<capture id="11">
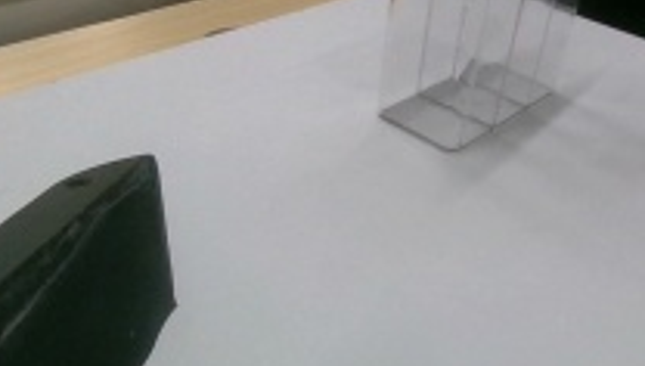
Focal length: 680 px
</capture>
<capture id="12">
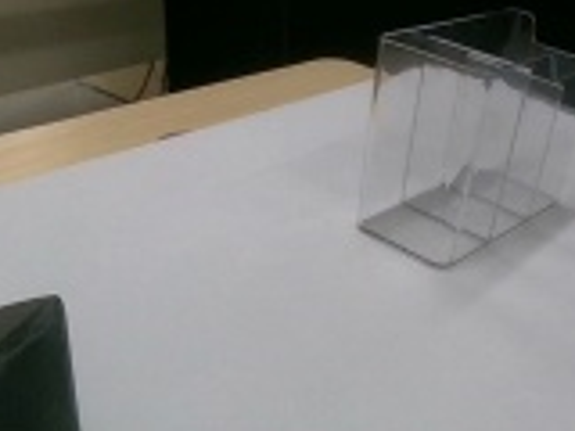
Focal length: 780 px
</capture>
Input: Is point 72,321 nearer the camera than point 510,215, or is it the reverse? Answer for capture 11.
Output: Point 72,321.
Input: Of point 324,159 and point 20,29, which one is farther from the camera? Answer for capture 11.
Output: Point 20,29.
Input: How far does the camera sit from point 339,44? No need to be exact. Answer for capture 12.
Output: About 1.43 m.
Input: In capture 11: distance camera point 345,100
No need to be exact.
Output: About 0.42 m.
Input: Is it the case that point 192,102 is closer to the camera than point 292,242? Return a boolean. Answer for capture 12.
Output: False
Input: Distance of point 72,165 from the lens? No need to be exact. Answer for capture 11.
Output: About 0.34 m.
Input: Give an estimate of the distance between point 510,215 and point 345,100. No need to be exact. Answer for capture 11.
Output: About 0.14 m.
